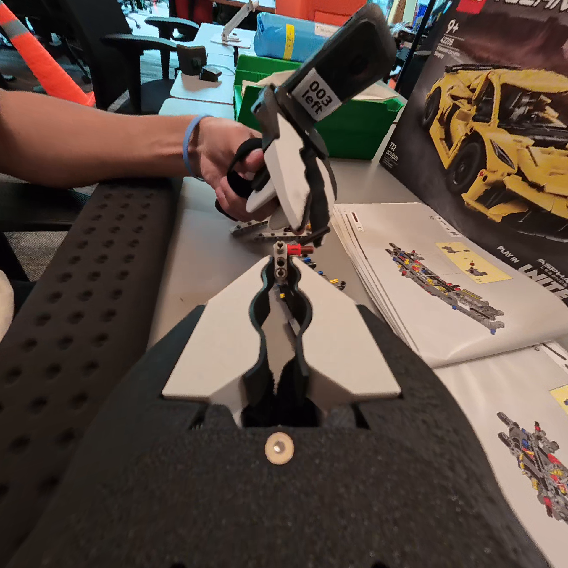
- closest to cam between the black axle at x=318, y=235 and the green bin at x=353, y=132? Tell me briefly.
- The black axle.
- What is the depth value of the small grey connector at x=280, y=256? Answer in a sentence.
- I'd say 138 mm.
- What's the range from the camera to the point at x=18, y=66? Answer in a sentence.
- It's roughly 2295 mm from the lens.
